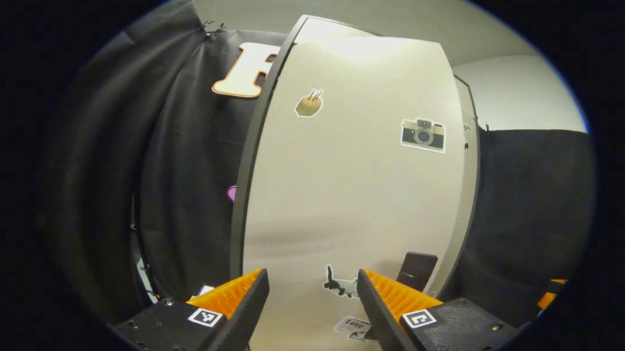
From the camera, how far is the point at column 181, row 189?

Maybe 0.510m.

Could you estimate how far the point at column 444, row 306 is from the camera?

Roughly 0.054m.

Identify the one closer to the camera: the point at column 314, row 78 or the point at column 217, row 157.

Should be the point at column 314, row 78.

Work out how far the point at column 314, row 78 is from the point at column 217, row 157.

approx 0.451m

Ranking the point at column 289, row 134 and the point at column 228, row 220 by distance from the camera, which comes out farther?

I think the point at column 228, row 220.

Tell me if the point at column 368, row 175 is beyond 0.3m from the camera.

No

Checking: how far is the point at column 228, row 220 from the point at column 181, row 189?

Straight line: 0.201m.

